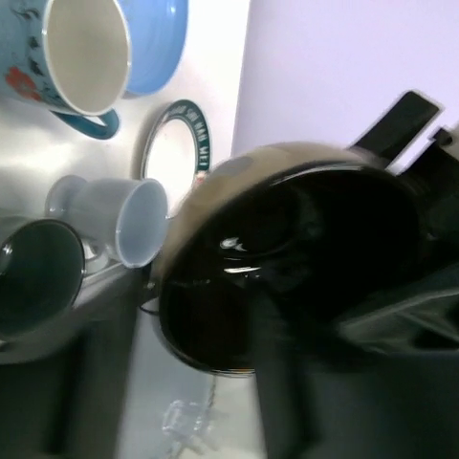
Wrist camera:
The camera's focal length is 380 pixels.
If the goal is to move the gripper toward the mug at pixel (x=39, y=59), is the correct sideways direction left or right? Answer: left
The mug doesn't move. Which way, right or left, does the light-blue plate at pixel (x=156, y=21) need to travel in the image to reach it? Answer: left
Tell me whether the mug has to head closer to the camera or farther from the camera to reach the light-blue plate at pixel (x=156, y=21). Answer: farther
